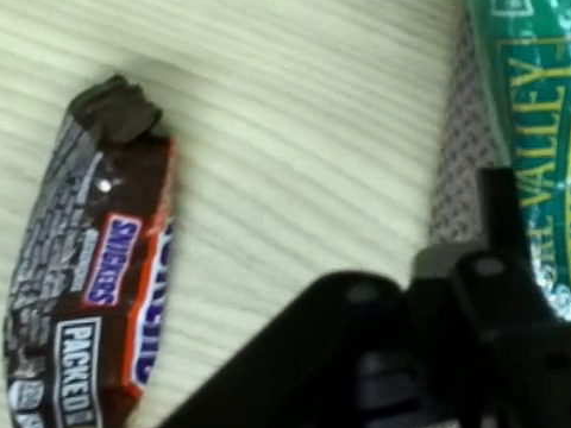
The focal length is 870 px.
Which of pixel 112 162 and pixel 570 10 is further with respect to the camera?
pixel 112 162

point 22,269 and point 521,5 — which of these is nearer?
point 521,5

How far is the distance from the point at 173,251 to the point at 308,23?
75mm

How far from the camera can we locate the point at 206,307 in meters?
0.260

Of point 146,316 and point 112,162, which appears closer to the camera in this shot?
point 112,162

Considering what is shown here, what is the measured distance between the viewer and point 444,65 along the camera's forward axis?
23.3cm

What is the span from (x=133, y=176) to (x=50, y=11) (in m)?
0.053

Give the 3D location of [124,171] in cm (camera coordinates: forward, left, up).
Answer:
(21.4, 3.7, 1.0)

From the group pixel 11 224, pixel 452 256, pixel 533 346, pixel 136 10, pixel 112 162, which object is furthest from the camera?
pixel 11 224

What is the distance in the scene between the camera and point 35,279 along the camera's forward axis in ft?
0.753

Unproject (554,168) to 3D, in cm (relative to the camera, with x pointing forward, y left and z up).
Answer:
(14.9, -4.8, 0.8)

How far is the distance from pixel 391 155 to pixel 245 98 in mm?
43

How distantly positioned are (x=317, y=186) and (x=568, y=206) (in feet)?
0.342

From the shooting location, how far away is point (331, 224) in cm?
25.0

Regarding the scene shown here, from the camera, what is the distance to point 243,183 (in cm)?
24.7

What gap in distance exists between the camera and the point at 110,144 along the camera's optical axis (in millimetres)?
213

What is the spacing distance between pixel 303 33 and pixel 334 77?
1.5cm

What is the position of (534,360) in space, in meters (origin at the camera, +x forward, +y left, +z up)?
(0.094, -0.027, -0.016)

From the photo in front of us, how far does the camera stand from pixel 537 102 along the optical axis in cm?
14.6

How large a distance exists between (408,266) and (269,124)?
2.29 inches

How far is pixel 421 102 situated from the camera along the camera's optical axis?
0.777 feet

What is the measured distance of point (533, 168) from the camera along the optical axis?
15.0 cm

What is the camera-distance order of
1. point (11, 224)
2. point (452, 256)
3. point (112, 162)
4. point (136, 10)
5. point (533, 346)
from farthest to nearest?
point (11, 224) → point (136, 10) → point (112, 162) → point (452, 256) → point (533, 346)
